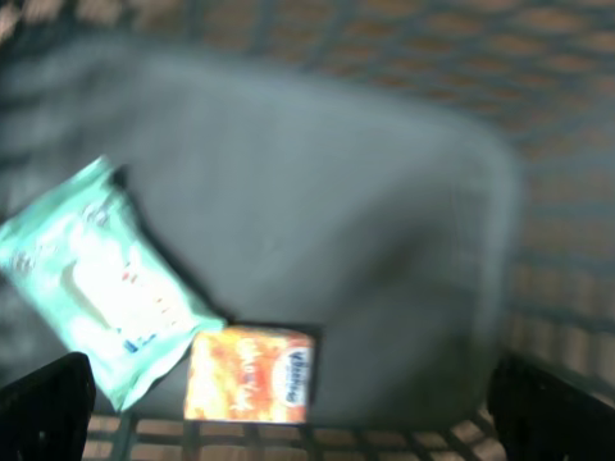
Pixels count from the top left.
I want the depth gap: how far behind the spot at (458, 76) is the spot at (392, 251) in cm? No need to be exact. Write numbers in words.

five centimetres

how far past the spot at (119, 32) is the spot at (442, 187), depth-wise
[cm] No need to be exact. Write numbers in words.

seven centimetres

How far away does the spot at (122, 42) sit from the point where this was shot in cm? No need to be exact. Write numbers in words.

twenty-five centimetres

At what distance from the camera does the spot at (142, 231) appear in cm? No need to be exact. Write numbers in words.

twenty-six centimetres

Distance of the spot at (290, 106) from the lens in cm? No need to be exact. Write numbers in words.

twenty-eight centimetres

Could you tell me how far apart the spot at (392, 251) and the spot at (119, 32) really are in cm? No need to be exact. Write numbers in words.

twenty-three centimetres

